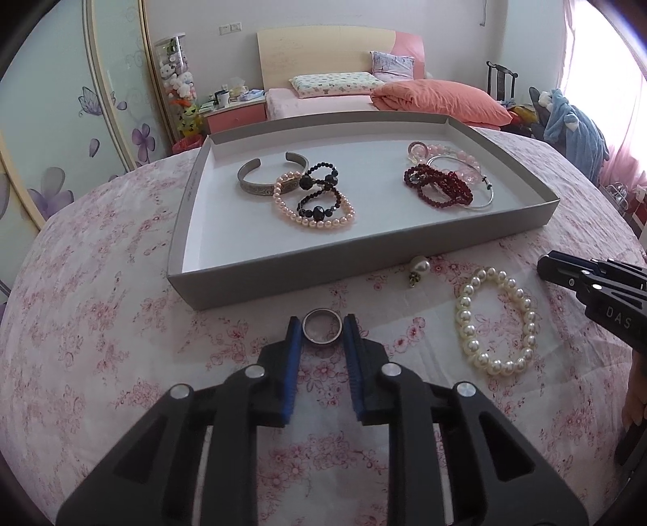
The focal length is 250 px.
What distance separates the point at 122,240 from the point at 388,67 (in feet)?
7.412

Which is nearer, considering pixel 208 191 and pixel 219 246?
pixel 219 246

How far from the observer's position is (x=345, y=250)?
0.410ft

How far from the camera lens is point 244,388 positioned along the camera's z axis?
0.217 feet

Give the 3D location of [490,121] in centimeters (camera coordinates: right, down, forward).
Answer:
(91.3, -77.5, 95.0)

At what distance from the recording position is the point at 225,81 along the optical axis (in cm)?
151.8

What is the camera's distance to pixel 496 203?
19.5 centimetres

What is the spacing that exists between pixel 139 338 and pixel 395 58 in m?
2.393

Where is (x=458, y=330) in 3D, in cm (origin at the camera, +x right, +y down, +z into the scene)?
(7.7, 3.8, 12.2)

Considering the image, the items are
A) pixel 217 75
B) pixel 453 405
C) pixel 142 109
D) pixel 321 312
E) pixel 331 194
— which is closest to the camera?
pixel 453 405

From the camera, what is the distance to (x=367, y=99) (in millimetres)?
1354

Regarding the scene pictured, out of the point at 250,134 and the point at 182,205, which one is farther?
the point at 250,134

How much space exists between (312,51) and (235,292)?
2169 mm

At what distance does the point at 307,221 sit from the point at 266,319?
75mm

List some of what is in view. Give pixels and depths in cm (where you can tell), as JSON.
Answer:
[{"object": "white pearl bracelet", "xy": [496, 319]}, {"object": "silver cuff", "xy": [267, 178]}, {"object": "grey tray", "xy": [363, 258], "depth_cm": 13.4}, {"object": "orange duvet", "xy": [436, 101], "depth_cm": 89.9}, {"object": "silver ring", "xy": [323, 330]}]

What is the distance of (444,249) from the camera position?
0.151m

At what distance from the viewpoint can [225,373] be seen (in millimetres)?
114

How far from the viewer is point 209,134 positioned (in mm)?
1589
